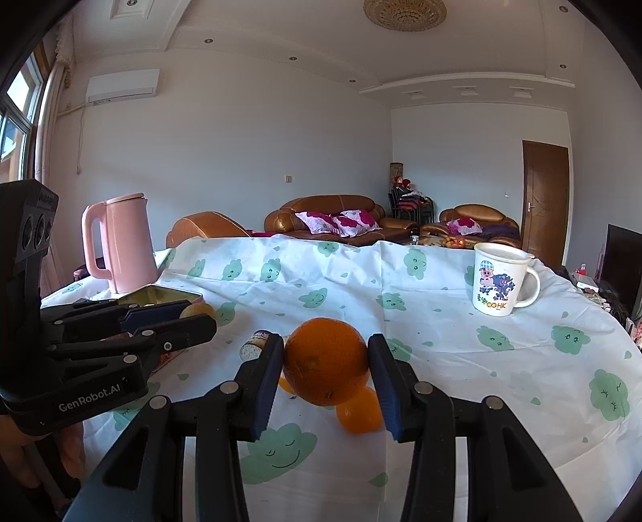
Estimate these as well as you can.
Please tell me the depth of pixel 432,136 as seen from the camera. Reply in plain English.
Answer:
The camera is separated from pixel 432,136 by 373 cm.
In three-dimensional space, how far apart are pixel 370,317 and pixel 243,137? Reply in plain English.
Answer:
Measured point to point, pixel 370,317 and pixel 243,137 are 287 cm apart.
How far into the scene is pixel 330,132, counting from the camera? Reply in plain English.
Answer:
The camera sees pixel 330,132 at a depth of 326 cm.
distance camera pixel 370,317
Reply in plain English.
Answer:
The distance between the lens and pixel 370,317 is 31 cm.
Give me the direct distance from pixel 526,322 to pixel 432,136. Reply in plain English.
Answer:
The 3D distance between pixel 526,322 and pixel 432,136 comes to 470 cm.
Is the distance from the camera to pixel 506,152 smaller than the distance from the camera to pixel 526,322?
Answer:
No.
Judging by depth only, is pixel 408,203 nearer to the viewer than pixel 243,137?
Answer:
No.
